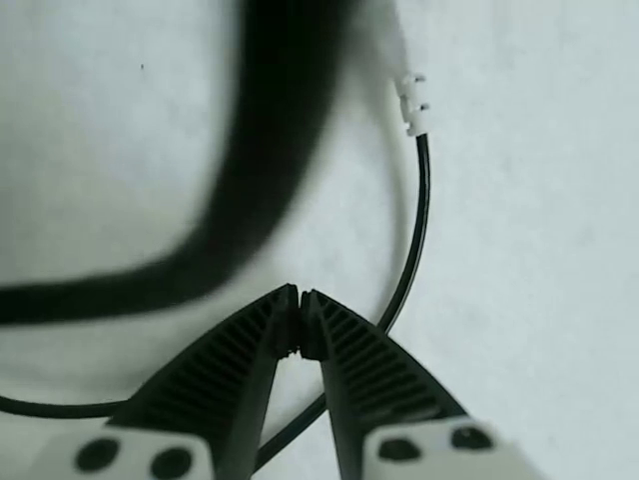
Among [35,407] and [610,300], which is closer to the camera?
[35,407]

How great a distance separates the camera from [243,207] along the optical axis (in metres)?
0.133

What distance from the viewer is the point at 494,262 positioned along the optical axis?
0.148m

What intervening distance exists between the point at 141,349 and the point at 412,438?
0.286 feet

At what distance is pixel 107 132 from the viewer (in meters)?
0.125

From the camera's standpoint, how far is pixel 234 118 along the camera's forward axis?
0.130 m

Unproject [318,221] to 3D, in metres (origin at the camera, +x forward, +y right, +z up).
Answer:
(0.137, 0.001, 0.004)

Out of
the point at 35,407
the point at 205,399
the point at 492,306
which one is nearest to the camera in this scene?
the point at 205,399

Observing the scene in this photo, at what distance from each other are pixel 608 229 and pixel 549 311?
3.5cm

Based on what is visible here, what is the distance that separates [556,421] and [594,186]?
82 mm

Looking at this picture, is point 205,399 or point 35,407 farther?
point 35,407

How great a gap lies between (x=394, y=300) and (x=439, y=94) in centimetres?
6.5

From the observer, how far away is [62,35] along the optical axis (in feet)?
0.396

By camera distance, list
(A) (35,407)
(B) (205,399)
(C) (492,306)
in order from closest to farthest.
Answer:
1. (B) (205,399)
2. (A) (35,407)
3. (C) (492,306)

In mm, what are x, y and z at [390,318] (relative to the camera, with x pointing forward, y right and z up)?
(141, 24, -26)

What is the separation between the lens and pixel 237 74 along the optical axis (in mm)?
129

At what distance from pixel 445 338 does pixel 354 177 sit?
0.060m

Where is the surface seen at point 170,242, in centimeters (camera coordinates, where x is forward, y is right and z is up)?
(13.0, -4.1, -0.2)

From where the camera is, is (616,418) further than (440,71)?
Yes

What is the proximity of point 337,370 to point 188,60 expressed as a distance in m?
0.092

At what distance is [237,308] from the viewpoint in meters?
0.135

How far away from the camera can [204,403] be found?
0.084m

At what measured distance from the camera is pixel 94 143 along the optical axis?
0.124 metres
